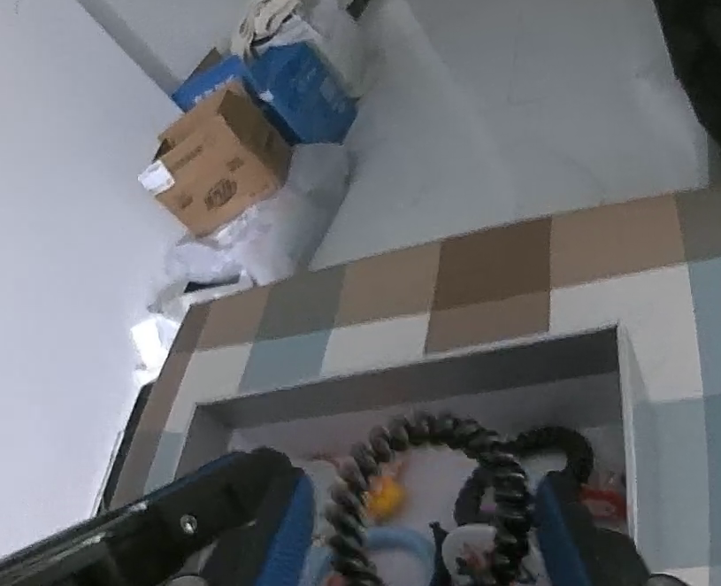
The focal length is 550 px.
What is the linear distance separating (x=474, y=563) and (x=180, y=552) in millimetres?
89

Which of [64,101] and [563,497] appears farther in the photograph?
[64,101]

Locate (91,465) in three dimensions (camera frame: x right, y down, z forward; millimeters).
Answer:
(-568, 340, 996)

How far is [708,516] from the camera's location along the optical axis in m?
0.139

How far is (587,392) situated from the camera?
0.534 feet

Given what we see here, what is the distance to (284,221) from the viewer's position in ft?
3.643

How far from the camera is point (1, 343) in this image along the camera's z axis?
88.6 cm

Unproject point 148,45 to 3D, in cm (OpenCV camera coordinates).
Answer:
(-57.4, -65.7, 126.6)

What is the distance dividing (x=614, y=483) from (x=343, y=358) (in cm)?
16.6

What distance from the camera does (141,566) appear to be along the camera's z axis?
4.09 inches

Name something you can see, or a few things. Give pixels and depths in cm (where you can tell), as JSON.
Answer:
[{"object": "large black bead bracelet", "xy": [425, 526]}, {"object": "box", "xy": [627, 380], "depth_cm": 12.4}]

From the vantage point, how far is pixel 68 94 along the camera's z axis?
3.447 feet

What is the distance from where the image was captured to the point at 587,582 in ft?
0.237

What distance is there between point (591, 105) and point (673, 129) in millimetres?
199

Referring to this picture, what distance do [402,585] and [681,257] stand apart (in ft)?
0.583

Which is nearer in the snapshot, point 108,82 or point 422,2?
point 108,82

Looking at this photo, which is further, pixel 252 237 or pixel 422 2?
pixel 422 2

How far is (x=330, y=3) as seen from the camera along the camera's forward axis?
4.611 ft
